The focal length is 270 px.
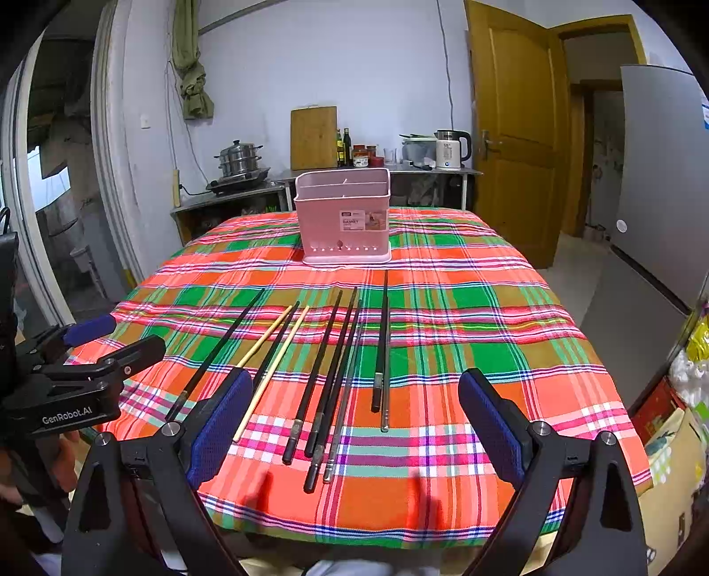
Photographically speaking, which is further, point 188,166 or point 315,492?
point 188,166

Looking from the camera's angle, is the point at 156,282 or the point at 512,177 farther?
the point at 512,177

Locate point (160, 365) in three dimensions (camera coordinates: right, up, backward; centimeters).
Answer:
(-23.0, -8.2, -26.1)

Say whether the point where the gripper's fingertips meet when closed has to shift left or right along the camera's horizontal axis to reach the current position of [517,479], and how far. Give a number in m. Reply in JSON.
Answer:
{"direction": "right", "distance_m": 0.045}

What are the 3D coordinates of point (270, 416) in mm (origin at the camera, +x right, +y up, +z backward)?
(-71, -102, -211)

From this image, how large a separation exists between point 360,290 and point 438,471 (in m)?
0.26

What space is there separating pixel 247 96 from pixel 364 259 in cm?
182.4

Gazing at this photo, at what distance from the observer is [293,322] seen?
1.058 ft

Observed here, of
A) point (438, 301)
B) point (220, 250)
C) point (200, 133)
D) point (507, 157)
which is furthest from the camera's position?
point (200, 133)

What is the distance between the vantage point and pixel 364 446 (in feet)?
0.60

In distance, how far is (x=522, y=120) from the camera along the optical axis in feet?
4.01

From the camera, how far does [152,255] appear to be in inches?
49.02

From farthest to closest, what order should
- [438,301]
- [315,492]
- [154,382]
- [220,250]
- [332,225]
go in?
[220,250]
[332,225]
[438,301]
[154,382]
[315,492]

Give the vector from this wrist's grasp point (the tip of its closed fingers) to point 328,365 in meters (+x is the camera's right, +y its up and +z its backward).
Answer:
(-0.024, -0.029, -0.131)

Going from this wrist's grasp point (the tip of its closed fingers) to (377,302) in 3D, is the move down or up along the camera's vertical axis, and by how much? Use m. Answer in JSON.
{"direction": "up", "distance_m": 0.031}

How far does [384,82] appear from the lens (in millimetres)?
1421

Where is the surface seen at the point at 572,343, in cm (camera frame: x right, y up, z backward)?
(25.1, -5.2, -23.4)

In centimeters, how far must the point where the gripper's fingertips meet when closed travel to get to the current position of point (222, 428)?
6.9

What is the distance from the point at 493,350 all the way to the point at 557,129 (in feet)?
6.69

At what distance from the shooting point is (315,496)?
15.1 cm

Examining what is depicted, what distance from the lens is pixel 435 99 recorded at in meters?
1.47

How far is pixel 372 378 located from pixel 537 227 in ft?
6.67

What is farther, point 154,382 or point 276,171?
point 276,171

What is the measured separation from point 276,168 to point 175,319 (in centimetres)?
171.0

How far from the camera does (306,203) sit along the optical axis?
39.5cm

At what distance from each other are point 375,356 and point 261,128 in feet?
6.26

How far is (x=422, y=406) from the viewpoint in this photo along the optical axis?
208 mm
